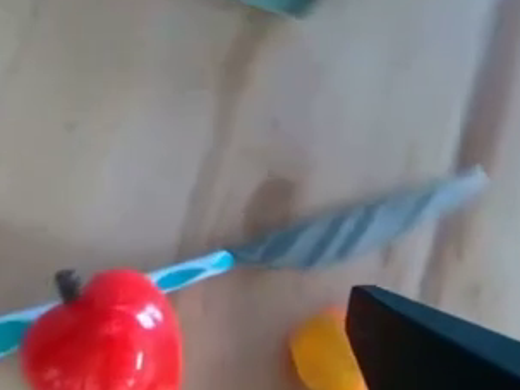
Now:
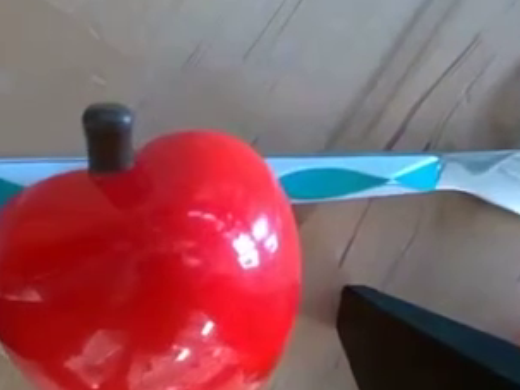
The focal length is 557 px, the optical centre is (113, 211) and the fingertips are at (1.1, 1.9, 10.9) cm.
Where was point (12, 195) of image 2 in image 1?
[29, 325]
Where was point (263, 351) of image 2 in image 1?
[168, 370]
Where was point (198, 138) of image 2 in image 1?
[109, 273]
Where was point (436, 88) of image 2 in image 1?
[218, 217]
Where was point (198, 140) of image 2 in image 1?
[110, 273]
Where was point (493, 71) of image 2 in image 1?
[241, 202]
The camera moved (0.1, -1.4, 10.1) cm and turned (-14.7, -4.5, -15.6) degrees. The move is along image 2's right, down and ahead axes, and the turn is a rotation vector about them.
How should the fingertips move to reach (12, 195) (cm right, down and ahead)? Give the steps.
Match in image 1: (29, 325)
Lens distortion: small
Without the rotation = (29, 325) rotated by (14.7, 4.5, 15.6) degrees = (66, 162)
Shift in x = 66 - 12 = 54 px
Pixels from centre = 66 - 113 = -47 px
Depth = (focal length × move right - pixels from centre × move ahead) / shift = (557 × 0.1 - (-47) × 10.1) / 54 = (55.7 - (-474.7)) / 54 = 530.4 / 54 = 9.8 cm
Right of the camera = (x - centre x) × depth / focal length = (12 - 113) × 9.8 / 557 = -1.8 cm
Down from the camera = (y - centre y) × depth / focal length = (195 - 211) × 9.8 / 557 = -0.3 cm
From the fingertips = (right, down, depth) - fingertips = (-1.8, -0.3, 9.8) - (1.1, 1.9, 10.9) = (-2.9, -2.2, -1.1) cm
Is that point where the fingertips would close? no
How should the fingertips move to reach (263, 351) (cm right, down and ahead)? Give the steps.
Match in image 1: (168, 370)
Lens distortion: small
Without the rotation = (168, 370) rotated by (14.7, 4.5, 15.6) degrees = (185, 240)
Shift in y = 240 - 351 = -111 px
Pixels from centre = 240 - 211 = 29 px
Depth = (focal length × move down - pixels from centre × move ahead) / shift = (557 × (-1.4) - 29 × 10.1) / (-111) = (-779.8 - 292.9) / (-111) = -1072.7 / (-111) = 9.7 cm
Right of the camera = (x - centre x) × depth / focal length = (263 - 113) × 9.7 / 557 = 2.6 cm
Down from the camera = (y - centre y) × depth / focal length = (351 - 211) × 9.7 / 557 = 2.4 cm
From the fingertips = (right, down, depth) - fingertips = (2.6, 2.4, 9.7) - (1.1, 1.9, 10.9) = (1.5, 0.5, -1.2) cm
Is that point where the fingertips would close? yes
